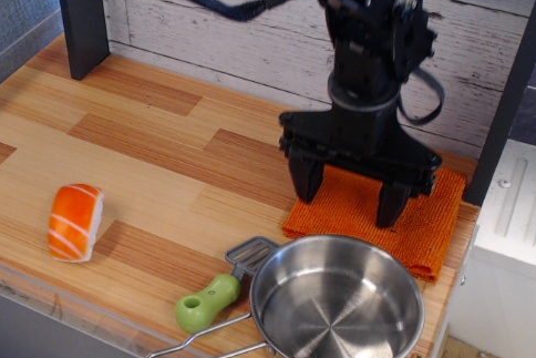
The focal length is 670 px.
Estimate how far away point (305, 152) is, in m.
0.430
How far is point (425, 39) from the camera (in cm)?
35.7
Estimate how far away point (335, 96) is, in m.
0.374
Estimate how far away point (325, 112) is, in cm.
43.0
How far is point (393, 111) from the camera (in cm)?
41.6
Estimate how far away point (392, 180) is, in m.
0.415
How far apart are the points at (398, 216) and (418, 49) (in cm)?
11.9
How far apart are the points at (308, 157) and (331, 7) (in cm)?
11.0
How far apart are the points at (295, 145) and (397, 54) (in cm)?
11.1
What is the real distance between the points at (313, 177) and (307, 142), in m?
0.033
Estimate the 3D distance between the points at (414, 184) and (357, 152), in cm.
4.2
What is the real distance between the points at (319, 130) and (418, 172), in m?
0.066
